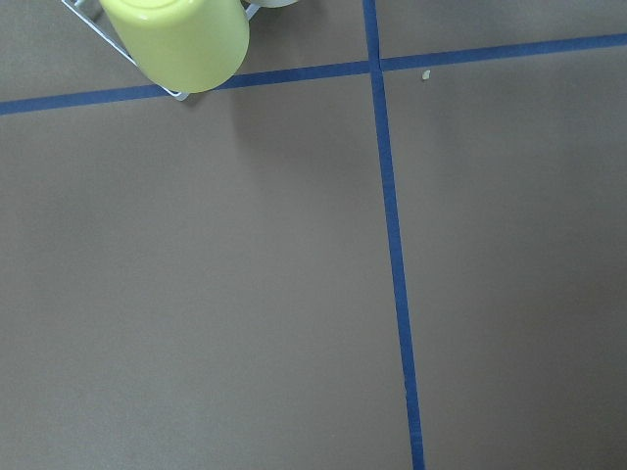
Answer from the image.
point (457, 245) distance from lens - 15 in.
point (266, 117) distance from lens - 14 in.
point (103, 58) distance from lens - 14 in.
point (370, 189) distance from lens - 14 in.
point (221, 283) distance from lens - 15 in.
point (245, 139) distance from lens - 14 in.
